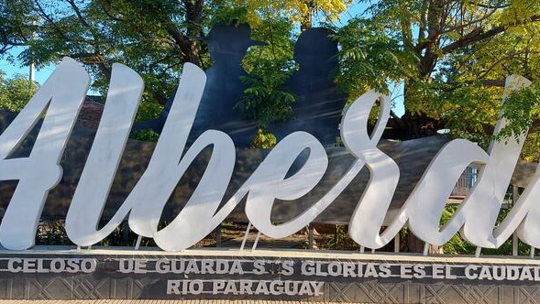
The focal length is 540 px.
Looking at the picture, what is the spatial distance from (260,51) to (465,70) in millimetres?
4932

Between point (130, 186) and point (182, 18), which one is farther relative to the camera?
point (182, 18)

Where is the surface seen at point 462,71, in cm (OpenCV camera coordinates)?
(463, -193, 1317)

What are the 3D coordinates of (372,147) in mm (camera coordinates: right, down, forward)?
(1795, -75, 9562)

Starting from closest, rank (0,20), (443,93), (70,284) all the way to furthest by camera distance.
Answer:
(70,284), (443,93), (0,20)

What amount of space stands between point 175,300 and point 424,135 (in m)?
7.04

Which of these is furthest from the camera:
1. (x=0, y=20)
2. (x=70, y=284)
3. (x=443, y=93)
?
(x=0, y=20)

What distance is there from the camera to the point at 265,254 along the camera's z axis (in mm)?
9588

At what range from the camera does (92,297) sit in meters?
8.98

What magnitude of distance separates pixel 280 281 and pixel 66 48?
9.54 metres

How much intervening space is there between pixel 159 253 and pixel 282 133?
124 inches

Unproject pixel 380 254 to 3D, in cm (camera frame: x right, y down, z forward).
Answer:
(203, 187, 1006)

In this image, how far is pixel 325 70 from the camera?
10.5 meters

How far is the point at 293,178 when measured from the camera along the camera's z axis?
9395 millimetres

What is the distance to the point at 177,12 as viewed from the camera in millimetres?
14401

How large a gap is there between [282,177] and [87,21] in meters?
9.71

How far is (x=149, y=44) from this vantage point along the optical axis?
50.7 ft

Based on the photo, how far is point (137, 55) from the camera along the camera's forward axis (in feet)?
50.9

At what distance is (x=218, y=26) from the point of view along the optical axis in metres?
10.5

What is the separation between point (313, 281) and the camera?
30.6ft

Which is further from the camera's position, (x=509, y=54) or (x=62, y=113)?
(x=509, y=54)

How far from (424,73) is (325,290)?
5.61 m
